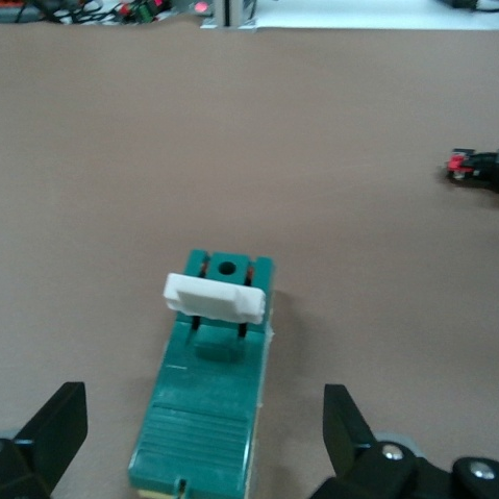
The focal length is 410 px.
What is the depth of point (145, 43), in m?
0.559
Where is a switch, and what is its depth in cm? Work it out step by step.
Location: (211, 405)
Edge pixels: (158, 371), (264, 384)
Apparent size = sqrt((264 - 158)^2 + (384 - 371)^2) = 107 px
Real size ≈ 4.5 cm
Depth = focal length * real size / apparent size = 410 * 4.5 / 107 = 17.2 cm
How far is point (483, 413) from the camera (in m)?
0.188
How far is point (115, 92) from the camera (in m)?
0.447
